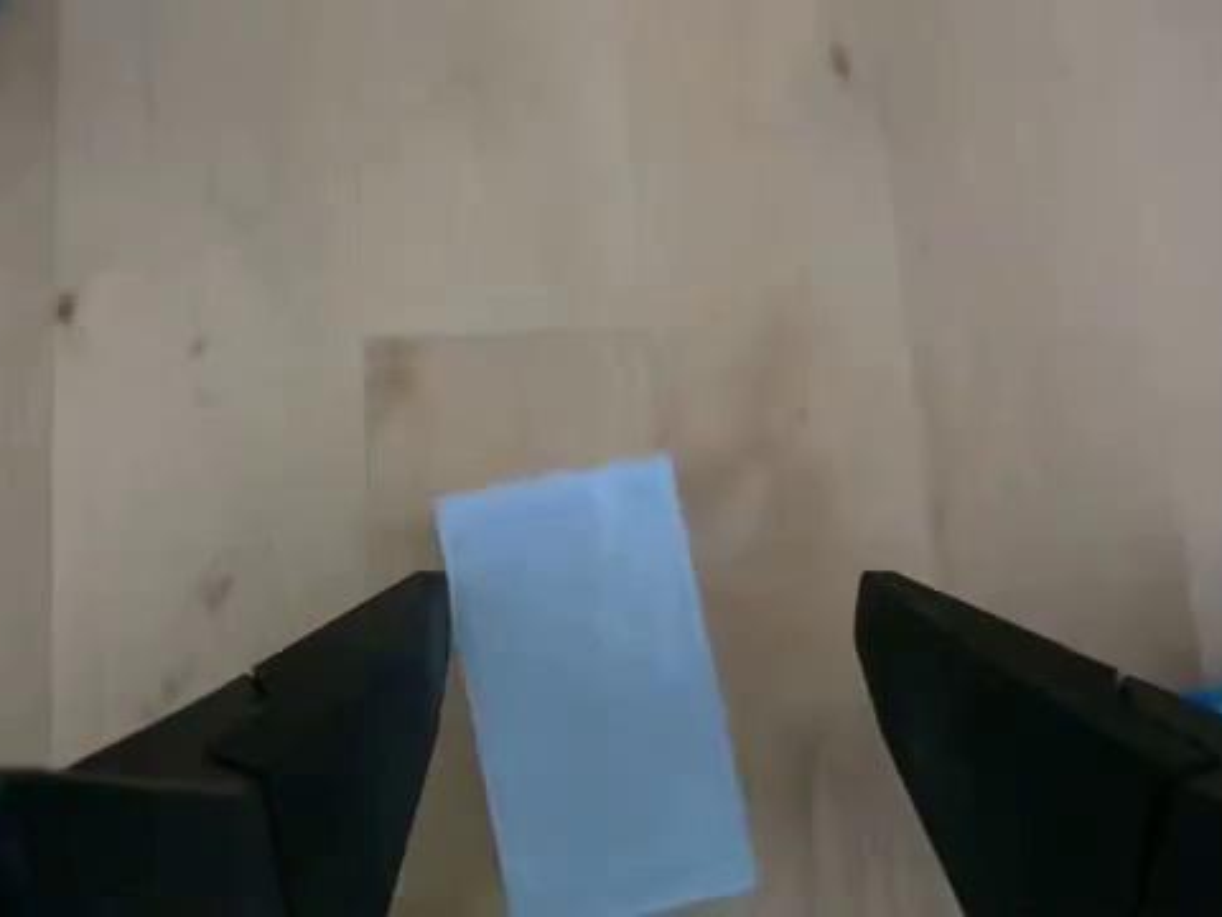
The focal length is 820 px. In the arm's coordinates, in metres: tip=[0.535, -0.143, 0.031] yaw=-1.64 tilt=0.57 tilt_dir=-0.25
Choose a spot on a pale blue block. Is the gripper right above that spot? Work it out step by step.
Pale blue block: pixel (594, 676)
Spot straight below the gripper: (642, 602)
Gap right in the image ≈ -0.007 m
Gap up in the image ≈ -0.011 m
Image right, in the arm's axes = (cos(yaw), sin(yaw)) = (cos(-1.64), sin(-1.64)) = (-0.069, -0.998)
Image up, in the arm's axes = (-sin(yaw), cos(yaw)) = (0.998, -0.069)
Move = gap right × image right + gap up × image up = -0.007 × (-0.069, -0.998) + (-0.011) × (0.998, -0.069) = (-0.010, 0.008) m
Goal = tip + move = (0.535, -0.143) + (-0.010, 0.008) = (0.525, -0.135) m
Distance to move = √((-0.010)² + 0.008²) = 0.013 m
Lined up (within 0.02 m)? 0.013 < 0.02, so yes
